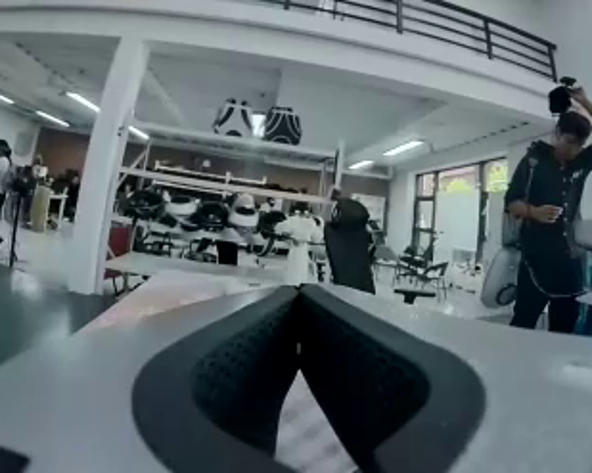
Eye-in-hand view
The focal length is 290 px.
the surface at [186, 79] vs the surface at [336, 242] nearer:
The surface at [336, 242].
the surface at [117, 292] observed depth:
2.95 m.
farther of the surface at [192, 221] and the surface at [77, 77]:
The surface at [77, 77].
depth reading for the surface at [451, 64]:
2.30 m.
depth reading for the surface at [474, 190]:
4.80 m.
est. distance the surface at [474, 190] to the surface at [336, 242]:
4.54 m.
